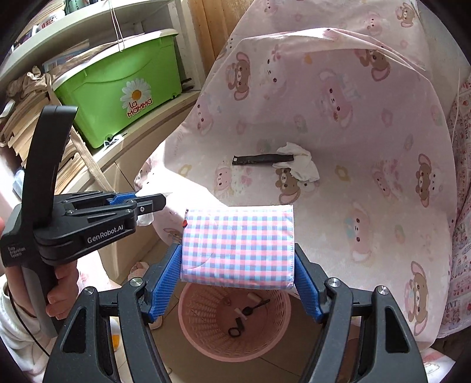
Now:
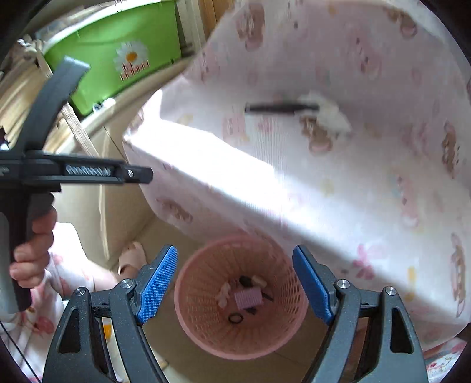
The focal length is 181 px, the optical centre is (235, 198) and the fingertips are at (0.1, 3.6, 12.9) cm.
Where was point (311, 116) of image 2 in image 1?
[286, 168]
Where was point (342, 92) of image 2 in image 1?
[316, 141]
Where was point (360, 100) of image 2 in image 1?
[333, 146]
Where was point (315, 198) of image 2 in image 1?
[274, 241]
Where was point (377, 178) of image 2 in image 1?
[334, 221]
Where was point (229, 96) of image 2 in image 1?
[221, 147]
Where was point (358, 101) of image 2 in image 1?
[331, 147]
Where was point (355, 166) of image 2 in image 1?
[317, 212]
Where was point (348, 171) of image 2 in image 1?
[307, 218]
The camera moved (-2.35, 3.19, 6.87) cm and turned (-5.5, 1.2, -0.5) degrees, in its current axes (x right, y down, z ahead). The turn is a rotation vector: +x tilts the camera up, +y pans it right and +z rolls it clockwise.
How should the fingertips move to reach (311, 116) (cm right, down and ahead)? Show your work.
In image 1: (286, 168)
Lens distortion: too large to triangulate
Estimated depth ≈ 20.7 cm
Right of the camera ≈ 10.1 cm
Down from the camera ≈ -10.8 cm
From the fingertips = (right, down, depth) - fingertips = (10.1, -10.8, 20.7) - (0.1, 3.6, 12.9) = (10.0, -14.4, 7.8) cm
Would the fingertips close on that exact spot? no
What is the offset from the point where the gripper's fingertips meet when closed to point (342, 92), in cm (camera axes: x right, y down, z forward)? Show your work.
In image 1: (316, 141)
Lens distortion: too large to triangulate
Estimated depth ≈ 19.8 cm
Right of the camera ≈ 15.7 cm
Down from the camera ≈ -15.5 cm
From the fingertips = (right, down, depth) - fingertips = (15.7, -15.5, 19.8) - (0.1, 3.6, 12.9) = (15.6, -19.1, 6.9) cm
Would the fingertips close on that exact spot? no
